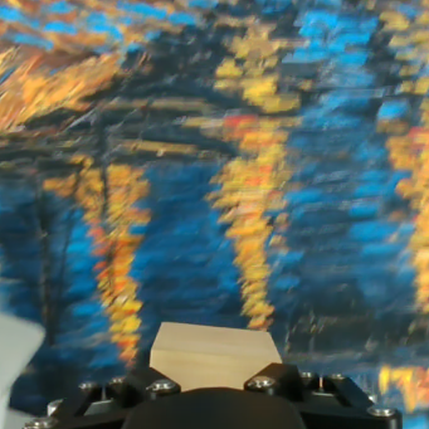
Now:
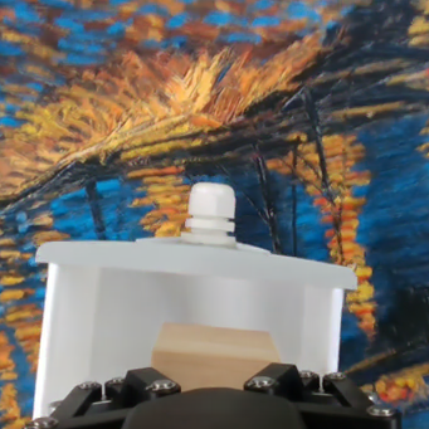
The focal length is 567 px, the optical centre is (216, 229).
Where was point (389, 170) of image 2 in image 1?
[171, 213]
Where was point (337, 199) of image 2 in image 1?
[113, 233]
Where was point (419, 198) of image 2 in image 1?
[199, 244]
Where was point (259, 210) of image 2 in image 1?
[32, 229]
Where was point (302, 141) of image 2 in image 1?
[86, 166]
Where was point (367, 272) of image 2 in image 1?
[136, 307]
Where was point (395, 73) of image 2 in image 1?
[193, 115]
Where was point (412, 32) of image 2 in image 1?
[219, 74]
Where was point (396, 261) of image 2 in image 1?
[167, 300]
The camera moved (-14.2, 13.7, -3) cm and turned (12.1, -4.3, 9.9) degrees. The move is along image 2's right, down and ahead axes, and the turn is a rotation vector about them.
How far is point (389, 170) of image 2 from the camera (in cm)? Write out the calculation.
Same point in image 1: (171, 213)
Lens distortion: small
Without the rotation = (171, 213) rotated by (-12.1, 4.3, -9.9) degrees = (222, 338)
Shift in y = 338 − 170 = 168 px
Pixels from centre = 338 − 229 = 109 px
Depth = (focal length × move down − pixels from centre × move ahead) ÷ shift = (567 × 13.7 − 109 × (-3)) ÷ 168 = (7767.9 − (-327)) ÷ 168 = 8094.9 ÷ 168 = 48.2 cm
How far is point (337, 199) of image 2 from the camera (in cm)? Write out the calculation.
Same point in image 1: (113, 233)
Lens distortion: small
Without the rotation = (113, 233) rotated by (-12.1, 4.3, -9.9) degrees = (167, 368)
Shift in x = 167 − 337 = -170 px
Pixels from centre = 167 − 216 = -49 px
Depth = (focal length × move right − pixels from centre × move ahead) ÷ shift = (567 × (-14.2) − (-49) × (-3)) ÷ (-170) = (-8051.4 − 147) ÷ (-170) = -8198.4 ÷ (-170) = 48.2 cm
